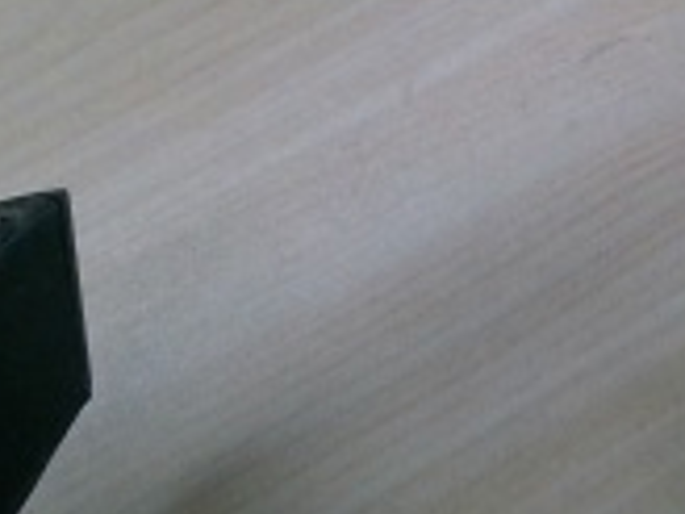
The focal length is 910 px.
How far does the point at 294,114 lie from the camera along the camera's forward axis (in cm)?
13.9

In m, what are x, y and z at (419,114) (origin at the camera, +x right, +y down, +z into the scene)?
(0.012, -0.022, 0.137)

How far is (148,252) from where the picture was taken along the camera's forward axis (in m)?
0.13

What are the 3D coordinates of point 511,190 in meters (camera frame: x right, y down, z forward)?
(0.025, -0.010, 0.131)

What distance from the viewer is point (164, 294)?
129mm

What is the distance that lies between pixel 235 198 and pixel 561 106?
0.05m

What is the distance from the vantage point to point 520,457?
116mm

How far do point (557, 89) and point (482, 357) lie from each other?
0.04 metres

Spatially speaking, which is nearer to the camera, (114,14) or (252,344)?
(252,344)

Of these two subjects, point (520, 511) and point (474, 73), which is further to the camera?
point (474, 73)

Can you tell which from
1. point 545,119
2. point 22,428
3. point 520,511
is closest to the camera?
point 22,428

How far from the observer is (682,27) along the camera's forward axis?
0.14 metres

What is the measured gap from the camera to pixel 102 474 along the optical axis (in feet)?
0.39

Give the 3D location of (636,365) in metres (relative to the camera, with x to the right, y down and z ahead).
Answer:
(0.039, 0.014, 0.119)

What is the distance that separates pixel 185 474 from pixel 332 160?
1.89 inches

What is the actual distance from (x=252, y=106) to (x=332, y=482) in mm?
58

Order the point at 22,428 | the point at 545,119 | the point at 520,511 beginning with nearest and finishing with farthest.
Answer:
1. the point at 22,428
2. the point at 520,511
3. the point at 545,119

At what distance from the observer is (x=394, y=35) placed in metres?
0.14

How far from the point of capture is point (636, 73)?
0.450ft

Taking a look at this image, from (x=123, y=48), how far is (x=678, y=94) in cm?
8.8

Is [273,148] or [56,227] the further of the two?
[273,148]

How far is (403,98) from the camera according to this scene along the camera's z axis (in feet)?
0.46
